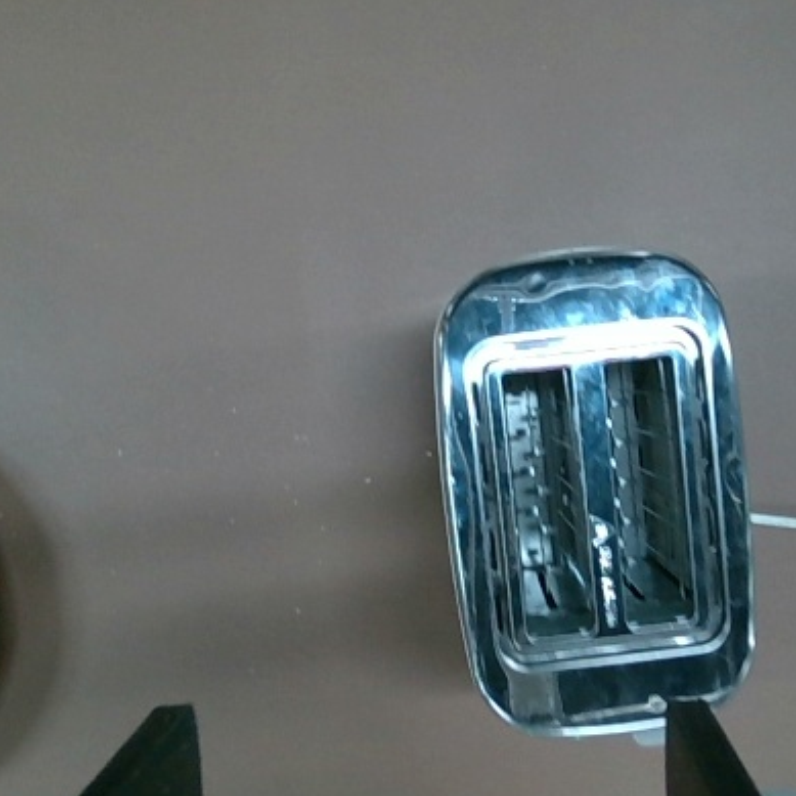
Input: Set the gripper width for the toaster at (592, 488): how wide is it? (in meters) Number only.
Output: 0.155
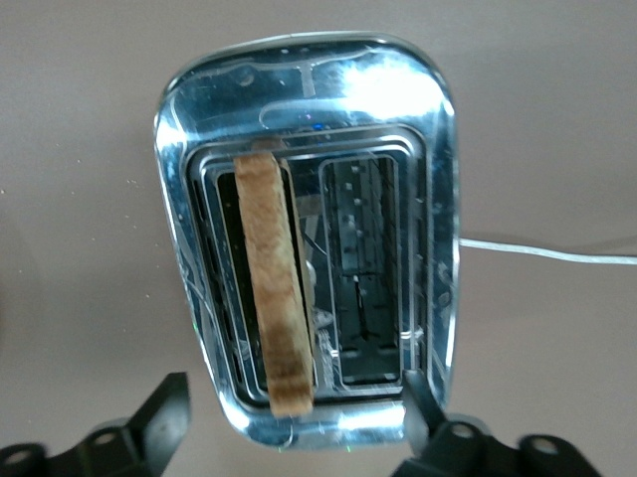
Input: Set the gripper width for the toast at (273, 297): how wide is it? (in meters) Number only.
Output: 0.020
